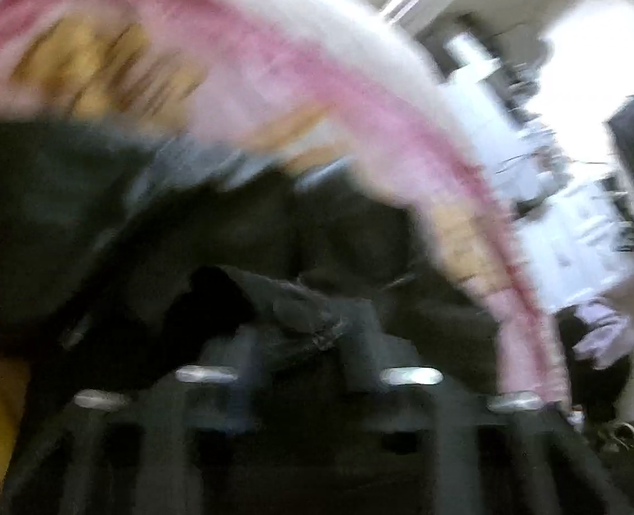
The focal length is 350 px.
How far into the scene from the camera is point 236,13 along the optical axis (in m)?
0.44

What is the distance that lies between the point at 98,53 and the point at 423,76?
116.5 centimetres

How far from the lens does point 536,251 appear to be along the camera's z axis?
139.2 cm

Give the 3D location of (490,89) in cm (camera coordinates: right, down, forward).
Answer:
(113.4, -105.5, 183.1)

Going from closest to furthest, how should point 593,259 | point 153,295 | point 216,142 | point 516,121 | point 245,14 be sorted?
point 153,295
point 216,142
point 245,14
point 593,259
point 516,121

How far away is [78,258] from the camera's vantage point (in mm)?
158

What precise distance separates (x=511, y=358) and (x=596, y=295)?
1.07 meters

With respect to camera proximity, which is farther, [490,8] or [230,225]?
[490,8]

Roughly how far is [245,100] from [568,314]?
1.40 metres

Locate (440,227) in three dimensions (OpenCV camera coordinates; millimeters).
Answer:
(193, -44, 515)

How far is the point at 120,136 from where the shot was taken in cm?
21.0

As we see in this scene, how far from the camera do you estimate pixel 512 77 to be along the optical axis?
74.56 inches

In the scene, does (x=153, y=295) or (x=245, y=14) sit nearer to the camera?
(x=153, y=295)

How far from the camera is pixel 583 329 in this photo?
1046mm

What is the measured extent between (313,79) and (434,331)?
1.356 ft

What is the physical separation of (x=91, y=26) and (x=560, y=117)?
236.7cm

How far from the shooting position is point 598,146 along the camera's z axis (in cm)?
140.4

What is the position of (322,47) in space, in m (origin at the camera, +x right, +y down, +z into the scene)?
(0.013, -0.432, 0.620)

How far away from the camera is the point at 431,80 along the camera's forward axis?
3.903ft

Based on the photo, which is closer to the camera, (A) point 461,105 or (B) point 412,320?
(B) point 412,320

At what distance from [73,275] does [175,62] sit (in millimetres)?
282

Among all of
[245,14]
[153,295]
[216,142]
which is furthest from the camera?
[245,14]

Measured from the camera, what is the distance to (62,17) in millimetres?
230
